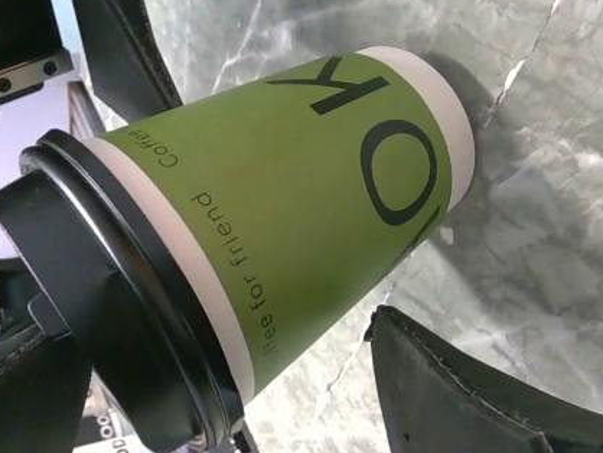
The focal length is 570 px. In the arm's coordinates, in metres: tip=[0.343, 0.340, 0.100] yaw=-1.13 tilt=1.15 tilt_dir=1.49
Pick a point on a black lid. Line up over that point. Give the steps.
Black lid: pixel (107, 274)
Spot straight below the gripper: (472, 253)
Gap right in the image ≈ 0.023 m (measured in the arm's xy plane; from this camera angle, the point appears left of the landing spot)
Gap up in the image ≈ 0.029 m (measured in the arm's xy plane; from this camera angle, the point appears below the landing spot)
Image right, in the arm's axes = (cos(yaw), sin(yaw)) = (cos(-1.13), sin(-1.13)) = (0.427, -0.904)
Image up, in the arm's axes = (-sin(yaw), cos(yaw)) = (0.904, 0.427)
Move = gap right * image right + gap up * image up = 0.023 * (0.427, -0.904) + 0.029 * (0.904, 0.427) = (0.036, -0.008) m
New position = tip + move = (0.343, 0.340) + (0.036, -0.008) = (0.379, 0.332) m
Distance to move = sqrt(0.036^2 + (-0.008)^2) = 0.037 m
Lined up before moving (within 0.02 m)? 0.037 >= 0.02, so no
